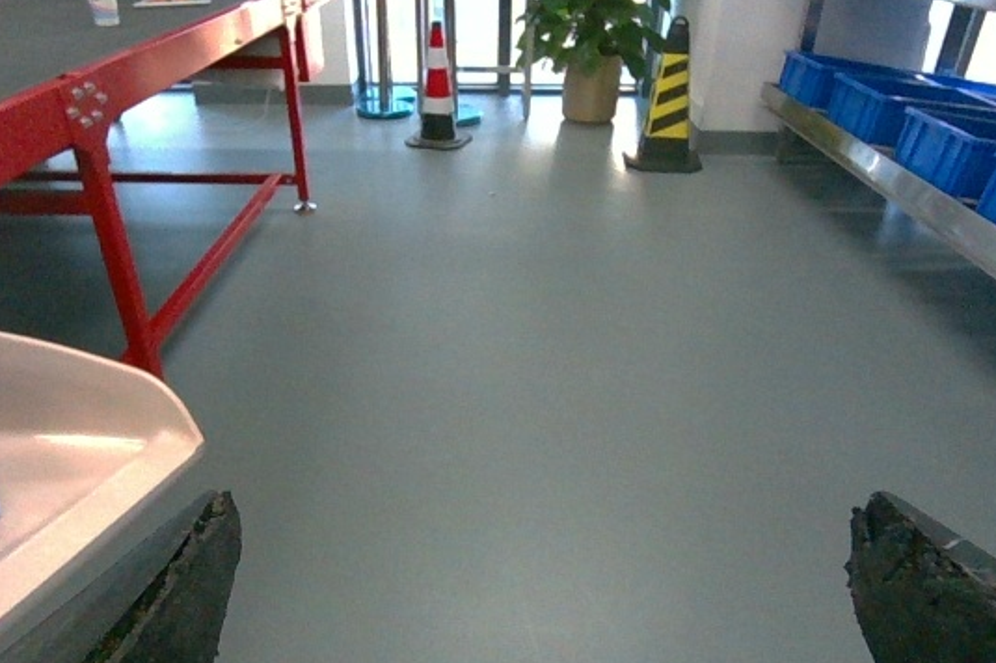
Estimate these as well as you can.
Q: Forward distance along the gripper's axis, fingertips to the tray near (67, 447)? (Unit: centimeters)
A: The axial distance from the jaws to the tray near (67, 447) is 16.3 centimeters.
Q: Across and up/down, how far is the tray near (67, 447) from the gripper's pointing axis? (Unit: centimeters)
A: The alignment correction needed for the tray near (67, 447) in the tool frame is 17.7 centimeters to the left and 11.6 centimeters down.
